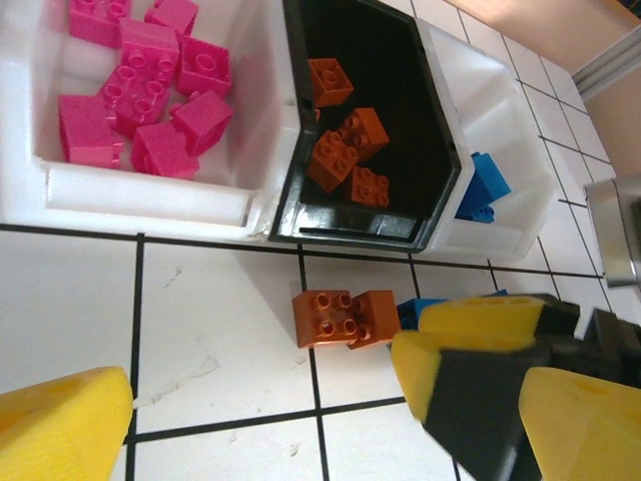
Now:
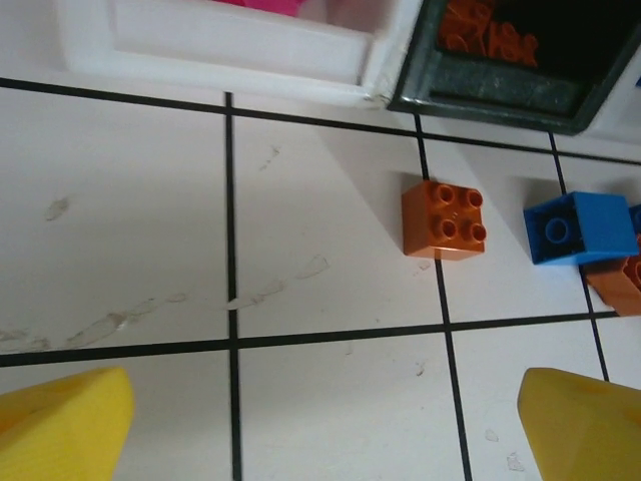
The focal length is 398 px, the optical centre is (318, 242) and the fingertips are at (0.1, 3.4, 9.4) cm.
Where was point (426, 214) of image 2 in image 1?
[309, 317]
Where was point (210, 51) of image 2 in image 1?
[128, 207]
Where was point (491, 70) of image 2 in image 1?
[346, 212]
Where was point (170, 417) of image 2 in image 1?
out of view
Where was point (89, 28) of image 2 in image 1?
[27, 195]
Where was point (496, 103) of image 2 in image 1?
[353, 234]
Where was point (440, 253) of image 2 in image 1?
[314, 349]
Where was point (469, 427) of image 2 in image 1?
out of view
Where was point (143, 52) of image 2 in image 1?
[72, 209]
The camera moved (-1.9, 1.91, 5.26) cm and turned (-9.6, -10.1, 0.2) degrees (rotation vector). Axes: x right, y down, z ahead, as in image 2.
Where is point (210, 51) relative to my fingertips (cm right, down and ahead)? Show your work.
Match in image 1: (128, 207)
Lens distortion: small
Without the rotation = (128, 207) rotated by (9.6, 10.1, -0.2) degrees = (204, 143)
Disparity in y = 143 - 51 = 92 px
Pixels from centre = 143 - 242 = -99 px
Depth = (focal length · move down - pixels from centre · move ahead) / disparity = (398 · 1.91 - (-99) · 5.26) / 92 = (760.18 - (-520.74)) / 92 = 1280.92 / 92 = 13.9 cm
Right of the camera = (x - centre x) · depth / focal length = (210 - 318) · 13.9 / 398 = -3.8 cm
Down from the camera = (y - centre y) · depth / focal length = (51 - 242) · 13.9 / 398 = -6.7 cm
Offset = (right, down, depth) - fingertips = (-3.8, -6.7, 13.9) - (0.1, 3.4, 9.4) = (-3.9, -10.1, 4.5) cm
Between the fingers? no
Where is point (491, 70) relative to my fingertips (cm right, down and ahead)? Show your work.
Match in image 1: (346, 212)
Lens distortion: small
Without the rotation = (346, 212) rotated by (9.6, 10.1, -0.2) degrees = (420, 141)
Disparity in x = 420 - 491 = -71 px
Pixels from centre = 420 - 318 = 102 px
Depth = (focal length · move right - pixels from centre · move ahead) / disparity = (398 · (-1.9) - 102 · 5.26) / (-71) = (-756.2 - 536.52) / (-71) = -1292.72 / (-71) = 18.2 cm
Right of the camera ≈ 8.0 cm
Down from the camera ≈ -8.0 cm
Offset = (right, down, depth) - fingertips = (8.0, -8.0, 18.2) - (0.1, 3.4, 9.4) = (7.9, -11.4, 8.8) cm
Between the fingers? no
